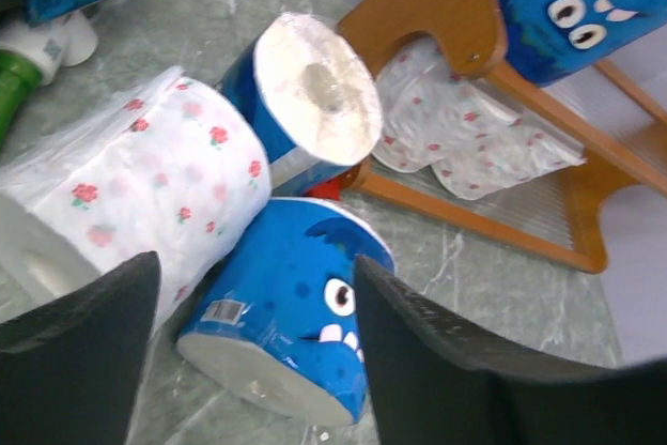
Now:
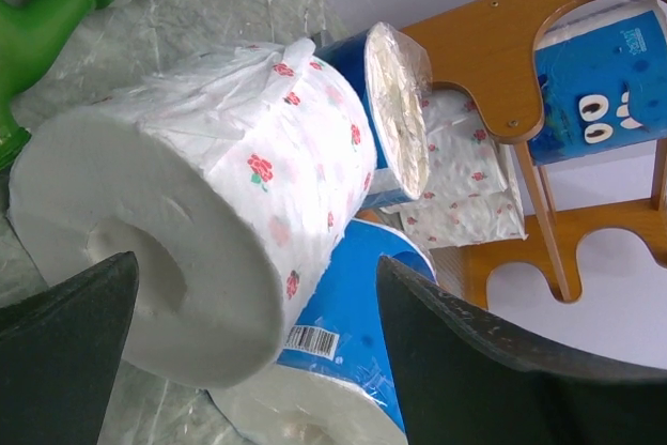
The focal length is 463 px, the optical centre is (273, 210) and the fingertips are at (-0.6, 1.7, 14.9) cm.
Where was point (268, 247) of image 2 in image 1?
[84, 249]
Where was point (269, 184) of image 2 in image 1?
[92, 203]
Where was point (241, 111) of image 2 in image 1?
[74, 154]
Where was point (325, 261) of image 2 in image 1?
[185, 247]
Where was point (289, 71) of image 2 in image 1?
[139, 104]
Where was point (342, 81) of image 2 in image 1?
[207, 92]
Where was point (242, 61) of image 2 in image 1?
[113, 105]
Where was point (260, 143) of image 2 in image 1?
[89, 174]
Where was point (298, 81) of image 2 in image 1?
[152, 109]
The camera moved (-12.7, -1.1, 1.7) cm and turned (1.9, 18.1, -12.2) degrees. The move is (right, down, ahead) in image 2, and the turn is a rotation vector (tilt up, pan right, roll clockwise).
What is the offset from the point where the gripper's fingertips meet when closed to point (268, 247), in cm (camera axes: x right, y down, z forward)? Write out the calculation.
Match in image 1: (84, 249)
Lens distortion: small
Corrected for the turn = (84, 249) rotated by (-1.9, -18.1, 12.2) degrees = (-127, 207)
Disparity in x = -127 - 268 = -395 px
Pixels from centre = -127 - 273 = -400 px
Depth = (focal length × move right - pixels from centre × move ahead) / disparity = (463 × (-12.7) - (-400) × 1.7) / (-395) = (-5880.1 - (-680)) / (-395) = -5200.1 / (-395) = 13.2 cm
Right of the camera = (x - centre x) × depth / focal length = (268 - 273) × 13.2 / 463 = -0.1 cm
Down from the camera = (y - centre y) × depth / focal length = (247 - 210) × 13.2 / 463 = 1.1 cm
From the fingertips = (right, down, depth) - fingertips = (-0.1, 1.1, 13.2) - (-0.6, 1.7, 14.9) = (0.5, -0.6, -1.7) cm
Between the fingers? maybe
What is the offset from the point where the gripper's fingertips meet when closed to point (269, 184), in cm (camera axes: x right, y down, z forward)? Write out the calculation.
Match in image 1: (92, 203)
Lens distortion: small
Corrected for the turn = (92, 203) rotated by (-1.9, -18.1, 12.2) degrees = (-101, 155)
Disparity in x = -101 - 269 = -370 px
Pixels from centre = -101 - 273 = -374 px
Depth = (focal length × move right - pixels from centre × move ahead) / disparity = (463 × (-12.7) - (-374) × 1.7) / (-370) = (-5880.1 - (-635.8)) / (-370) = -5244.3 / (-370) = 14.2 cm
Right of the camera = (x - centre x) × depth / focal length = (269 - 273) × 14.2 / 463 = -0.1 cm
Down from the camera = (y - centre y) × depth / focal length = (184 - 210) × 14.2 / 463 = -0.8 cm
From the fingertips = (right, down, depth) - fingertips = (-0.1, -0.8, 14.2) - (-0.6, 1.7, 14.9) = (0.5, -2.5, -0.7) cm
Between the fingers? no
